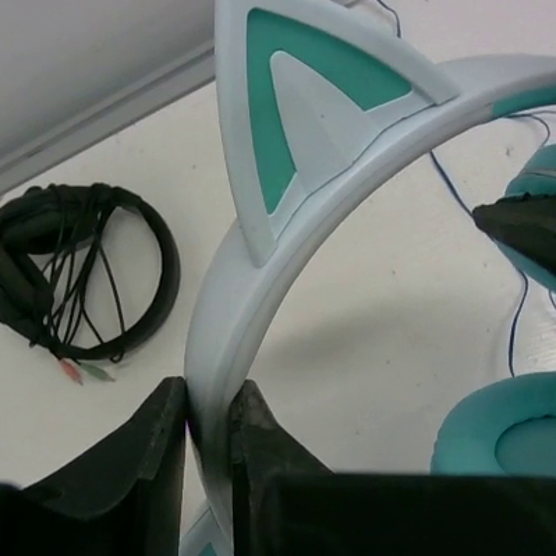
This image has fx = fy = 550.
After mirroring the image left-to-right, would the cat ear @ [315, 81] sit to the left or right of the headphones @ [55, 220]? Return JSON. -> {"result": "left"}
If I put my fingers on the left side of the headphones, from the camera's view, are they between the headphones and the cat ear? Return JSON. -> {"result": "no"}
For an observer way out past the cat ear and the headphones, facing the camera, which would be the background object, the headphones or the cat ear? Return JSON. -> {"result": "the cat ear"}
